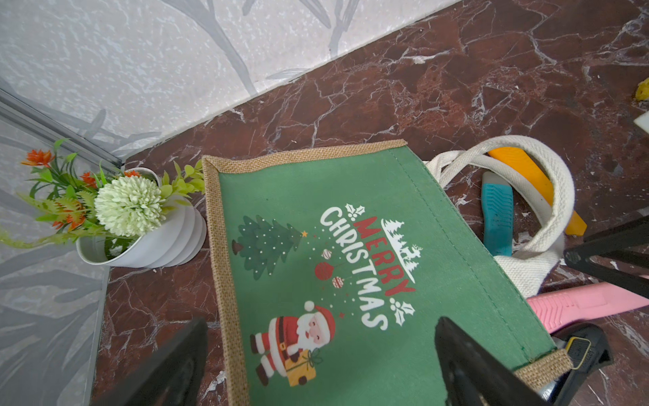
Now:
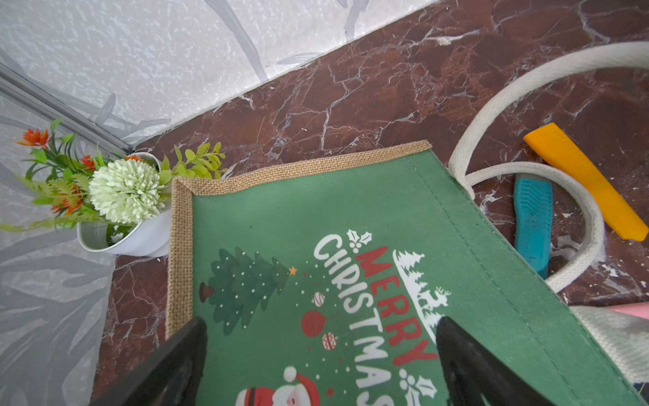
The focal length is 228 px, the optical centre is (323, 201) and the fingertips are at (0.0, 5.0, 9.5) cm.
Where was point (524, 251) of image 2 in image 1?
[491, 247]
